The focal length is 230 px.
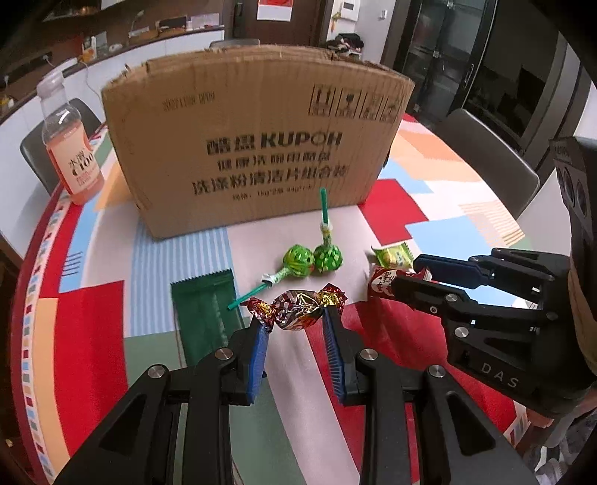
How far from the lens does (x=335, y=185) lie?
21.2 cm

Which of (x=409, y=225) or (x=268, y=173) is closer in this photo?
(x=268, y=173)

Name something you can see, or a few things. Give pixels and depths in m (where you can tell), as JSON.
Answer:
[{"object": "foil-wrapped twist candy", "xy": [299, 308], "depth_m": 0.119}, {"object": "pink drink bottle", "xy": [71, 149]}, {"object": "open cardboard box", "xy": [258, 142], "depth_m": 0.147}, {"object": "dark green packet", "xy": [203, 302], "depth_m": 0.161}]

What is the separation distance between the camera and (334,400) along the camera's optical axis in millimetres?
138

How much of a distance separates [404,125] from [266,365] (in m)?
0.599

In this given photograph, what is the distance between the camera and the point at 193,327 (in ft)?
0.486

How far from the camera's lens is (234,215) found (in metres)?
0.201

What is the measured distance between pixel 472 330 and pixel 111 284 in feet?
0.871

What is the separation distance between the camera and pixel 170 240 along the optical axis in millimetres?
197

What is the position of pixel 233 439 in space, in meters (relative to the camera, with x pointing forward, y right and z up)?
(0.114, -0.042, -0.126)

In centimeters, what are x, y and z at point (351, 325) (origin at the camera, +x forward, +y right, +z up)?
(17.3, 4.4, -5.7)

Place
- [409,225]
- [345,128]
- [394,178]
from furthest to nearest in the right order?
[394,178]
[409,225]
[345,128]

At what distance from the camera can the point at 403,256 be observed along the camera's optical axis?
0.206m

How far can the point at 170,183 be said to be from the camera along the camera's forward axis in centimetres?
14.7

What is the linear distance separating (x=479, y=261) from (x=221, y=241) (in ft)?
0.710

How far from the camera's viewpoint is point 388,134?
6.80 inches

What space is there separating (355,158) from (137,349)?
0.802 ft

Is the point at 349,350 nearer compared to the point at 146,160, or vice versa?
the point at 349,350
